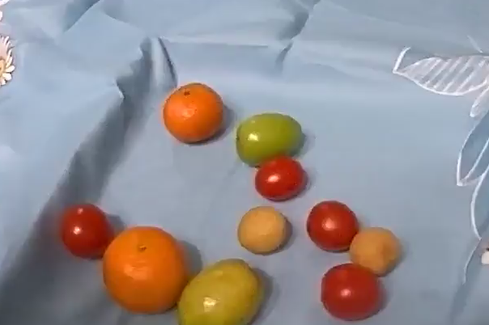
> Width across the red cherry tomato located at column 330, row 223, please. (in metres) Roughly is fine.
0.03 m
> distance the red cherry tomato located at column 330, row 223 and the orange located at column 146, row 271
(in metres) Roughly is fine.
0.10 m
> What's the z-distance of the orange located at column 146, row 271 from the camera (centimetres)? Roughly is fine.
24 cm
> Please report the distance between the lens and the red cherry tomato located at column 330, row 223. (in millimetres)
267 mm
